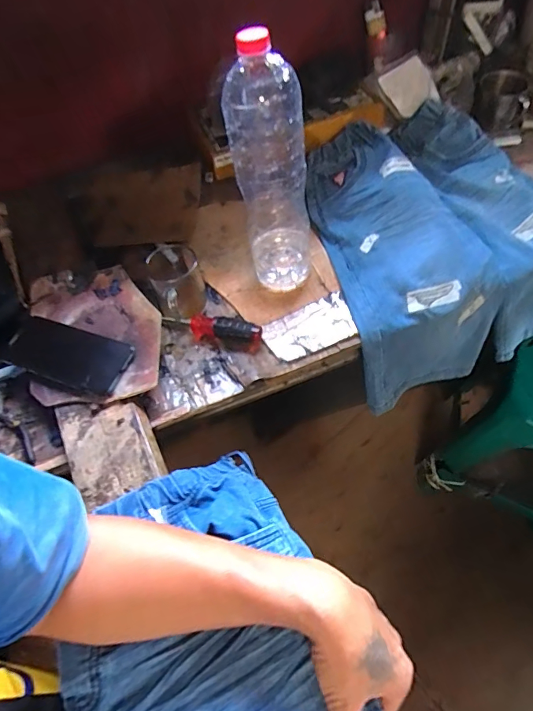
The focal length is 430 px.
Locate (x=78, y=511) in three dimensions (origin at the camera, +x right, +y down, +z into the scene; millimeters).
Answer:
(-162, 135, 372)

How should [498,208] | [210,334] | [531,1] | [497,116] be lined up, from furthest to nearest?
[531,1], [497,116], [498,208], [210,334]

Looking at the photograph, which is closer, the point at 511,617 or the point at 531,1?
the point at 531,1

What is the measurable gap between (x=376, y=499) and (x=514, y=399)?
54.7cm

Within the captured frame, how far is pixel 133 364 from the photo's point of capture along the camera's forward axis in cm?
54.8

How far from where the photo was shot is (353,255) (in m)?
0.66

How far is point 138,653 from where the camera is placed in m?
0.38

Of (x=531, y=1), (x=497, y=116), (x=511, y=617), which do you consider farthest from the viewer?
(x=511, y=617)

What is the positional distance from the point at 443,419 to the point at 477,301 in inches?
34.25

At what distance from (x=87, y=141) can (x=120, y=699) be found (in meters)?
0.90

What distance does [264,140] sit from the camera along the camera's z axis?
0.47 meters

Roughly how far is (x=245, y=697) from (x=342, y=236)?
58.8 centimetres

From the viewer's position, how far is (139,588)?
34.4 centimetres

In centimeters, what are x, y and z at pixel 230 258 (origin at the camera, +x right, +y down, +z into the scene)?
(-5.9, -16.0, 70.6)

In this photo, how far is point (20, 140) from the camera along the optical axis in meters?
0.80

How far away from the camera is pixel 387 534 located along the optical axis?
125.6cm

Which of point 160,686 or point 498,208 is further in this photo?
point 498,208

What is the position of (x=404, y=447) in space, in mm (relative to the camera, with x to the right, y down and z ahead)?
(440, 291, 1367)

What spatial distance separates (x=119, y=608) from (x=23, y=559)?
0.09 m

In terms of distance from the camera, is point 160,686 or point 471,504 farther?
point 471,504

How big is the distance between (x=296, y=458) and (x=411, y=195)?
3.201 feet

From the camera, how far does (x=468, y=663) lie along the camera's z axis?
104.0 cm

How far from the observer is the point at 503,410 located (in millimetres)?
950
